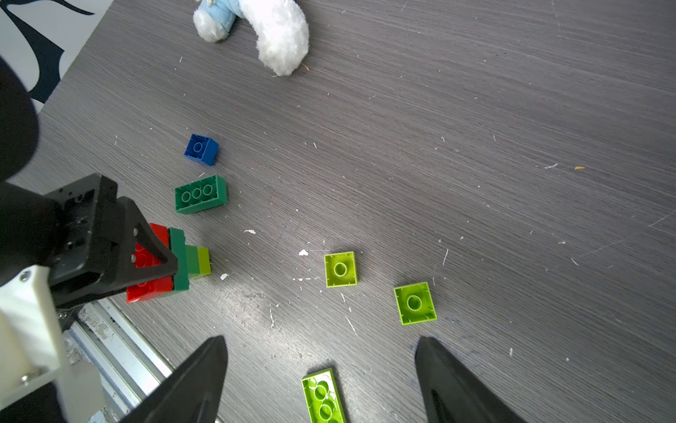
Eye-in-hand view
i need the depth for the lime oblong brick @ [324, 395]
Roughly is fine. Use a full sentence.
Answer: The picture puts the lime oblong brick @ [324, 395] at a depth of 24 centimetres.
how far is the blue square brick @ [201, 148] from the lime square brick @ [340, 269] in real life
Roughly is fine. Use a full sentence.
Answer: Measured point to point, the lime square brick @ [340, 269] and the blue square brick @ [201, 148] are 24 centimetres apart.
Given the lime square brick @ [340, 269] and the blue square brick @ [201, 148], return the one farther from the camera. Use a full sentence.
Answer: Of the two, the lime square brick @ [340, 269] and the blue square brick @ [201, 148], the farther is the blue square brick.
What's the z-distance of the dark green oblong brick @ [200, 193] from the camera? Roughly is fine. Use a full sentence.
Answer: The camera sees the dark green oblong brick @ [200, 193] at a depth of 30 centimetres.
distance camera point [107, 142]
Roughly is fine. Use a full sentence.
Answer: Relative to the camera, point [107, 142] sits at a depth of 40 centimetres.
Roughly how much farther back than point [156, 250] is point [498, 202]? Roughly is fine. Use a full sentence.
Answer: The front-to-back separation from point [156, 250] back to point [498, 202] is 4 centimetres.
